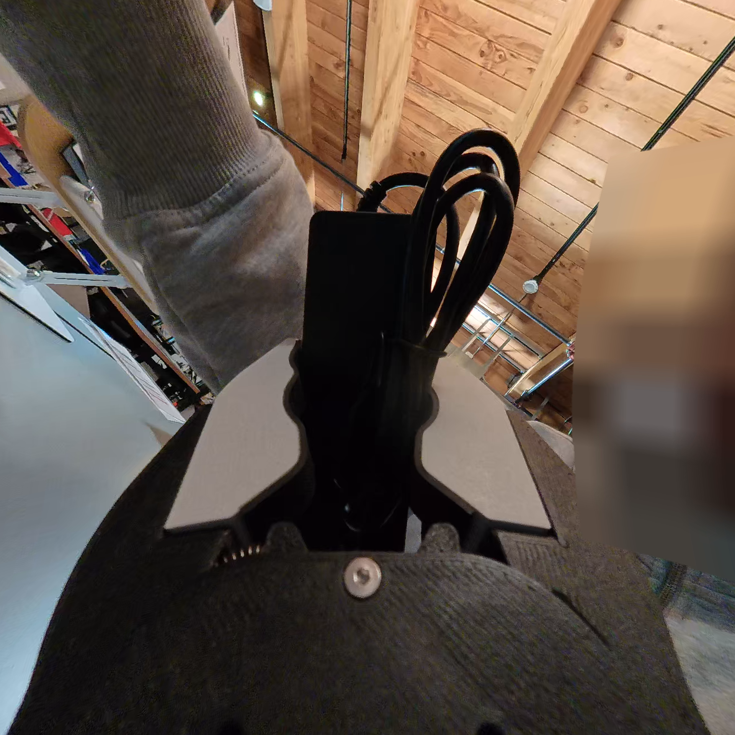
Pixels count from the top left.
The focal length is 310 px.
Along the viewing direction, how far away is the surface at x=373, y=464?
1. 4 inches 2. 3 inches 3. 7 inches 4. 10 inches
1
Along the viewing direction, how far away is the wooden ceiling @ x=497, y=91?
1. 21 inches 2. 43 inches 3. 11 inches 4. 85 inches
4
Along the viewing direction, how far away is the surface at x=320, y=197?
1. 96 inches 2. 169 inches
2
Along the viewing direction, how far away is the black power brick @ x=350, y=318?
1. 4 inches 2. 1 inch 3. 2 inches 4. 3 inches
1
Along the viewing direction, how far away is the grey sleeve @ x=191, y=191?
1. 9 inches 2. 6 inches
2
